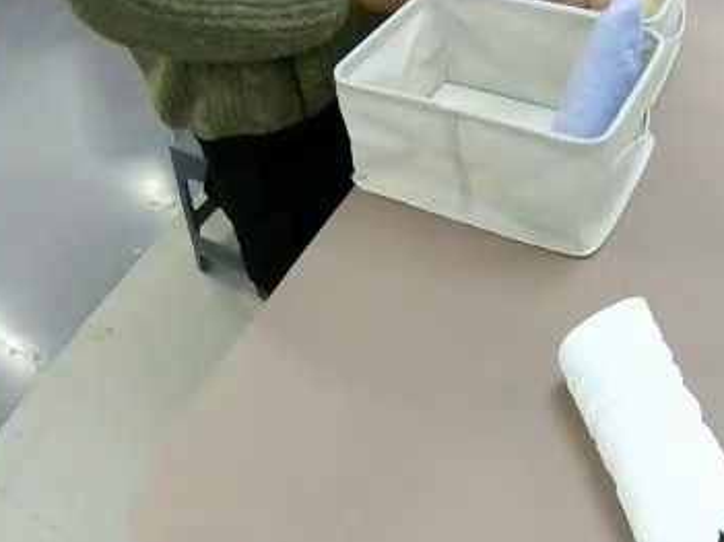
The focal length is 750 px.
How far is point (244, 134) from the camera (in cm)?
88.4
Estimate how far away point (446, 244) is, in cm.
73.3
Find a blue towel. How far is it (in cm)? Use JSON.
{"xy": [611, 60], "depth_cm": 65.8}
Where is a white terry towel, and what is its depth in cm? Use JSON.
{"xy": [679, 493], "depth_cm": 49.0}
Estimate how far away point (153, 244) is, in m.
2.02
